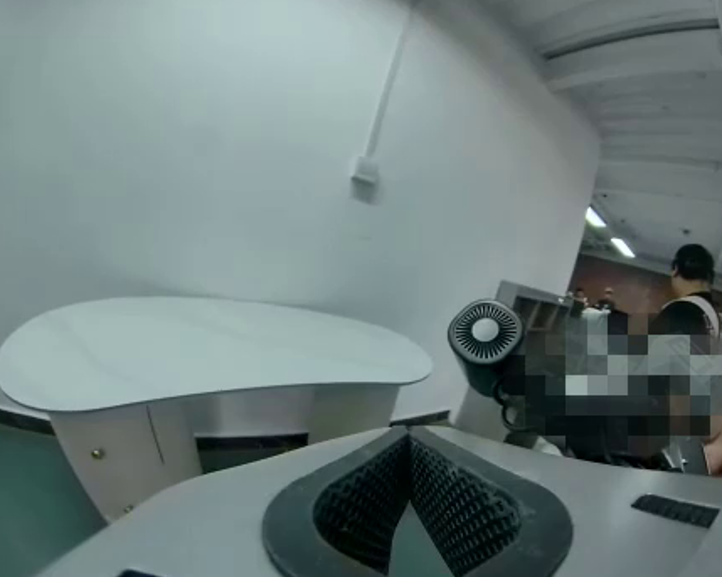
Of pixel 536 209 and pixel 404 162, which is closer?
pixel 404 162

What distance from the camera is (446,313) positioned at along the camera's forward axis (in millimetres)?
1335

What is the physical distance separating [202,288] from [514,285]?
1583 mm

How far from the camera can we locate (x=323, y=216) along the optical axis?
3.244 feet

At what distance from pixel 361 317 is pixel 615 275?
18.088 feet

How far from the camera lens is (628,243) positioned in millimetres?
3234

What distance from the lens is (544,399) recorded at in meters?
0.163

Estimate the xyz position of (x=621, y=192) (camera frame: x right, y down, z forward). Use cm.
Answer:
(322.9, -130.2, 213.2)

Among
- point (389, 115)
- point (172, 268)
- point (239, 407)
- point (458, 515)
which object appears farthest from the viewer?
point (239, 407)

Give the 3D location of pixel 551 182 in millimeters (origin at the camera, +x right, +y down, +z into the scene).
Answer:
(1265, -752, 1380)

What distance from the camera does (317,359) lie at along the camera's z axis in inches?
26.48

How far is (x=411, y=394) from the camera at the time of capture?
55.43 inches

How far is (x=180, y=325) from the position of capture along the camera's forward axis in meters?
0.675

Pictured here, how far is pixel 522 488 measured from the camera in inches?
2.03

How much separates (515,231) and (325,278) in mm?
1170

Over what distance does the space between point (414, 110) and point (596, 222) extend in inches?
130.18

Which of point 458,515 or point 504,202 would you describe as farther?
point 504,202

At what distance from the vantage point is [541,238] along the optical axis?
1.476 m

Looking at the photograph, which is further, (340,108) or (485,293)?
(485,293)

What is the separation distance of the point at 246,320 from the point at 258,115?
721mm

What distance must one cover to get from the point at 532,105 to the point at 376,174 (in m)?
1.206

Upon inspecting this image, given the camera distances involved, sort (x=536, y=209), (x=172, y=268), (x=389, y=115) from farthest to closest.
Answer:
(x=536, y=209) > (x=389, y=115) > (x=172, y=268)

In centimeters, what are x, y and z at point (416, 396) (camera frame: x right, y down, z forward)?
(32.6, 65.5, 142.9)
